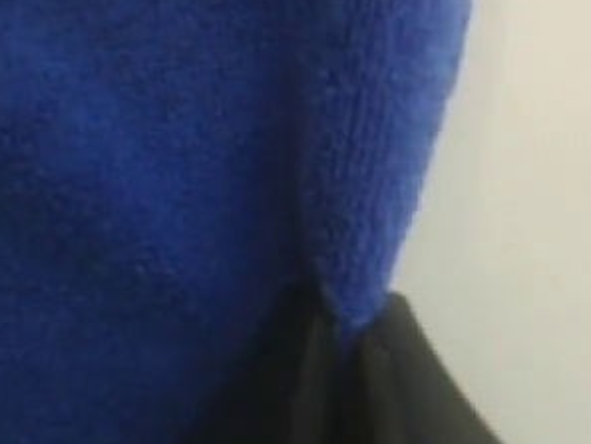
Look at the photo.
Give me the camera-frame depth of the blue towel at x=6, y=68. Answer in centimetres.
11.9
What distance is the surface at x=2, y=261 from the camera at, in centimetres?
12.5
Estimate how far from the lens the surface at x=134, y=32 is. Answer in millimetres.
121
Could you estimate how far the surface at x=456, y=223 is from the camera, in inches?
5.1
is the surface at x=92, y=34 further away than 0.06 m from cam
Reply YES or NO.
YES.
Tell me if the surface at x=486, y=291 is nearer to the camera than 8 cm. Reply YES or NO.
NO.
